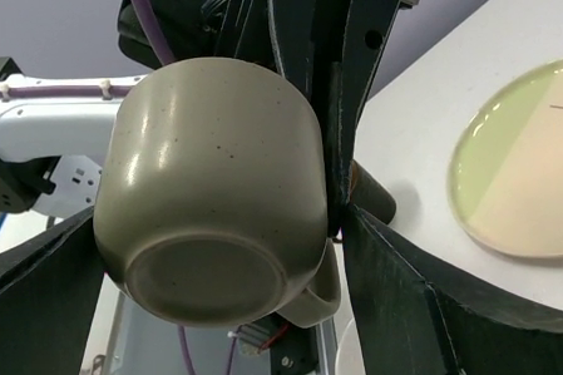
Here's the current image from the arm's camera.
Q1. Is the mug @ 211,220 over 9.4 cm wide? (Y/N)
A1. N

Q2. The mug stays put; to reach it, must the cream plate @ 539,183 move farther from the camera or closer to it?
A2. closer

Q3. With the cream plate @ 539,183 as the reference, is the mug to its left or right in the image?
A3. left

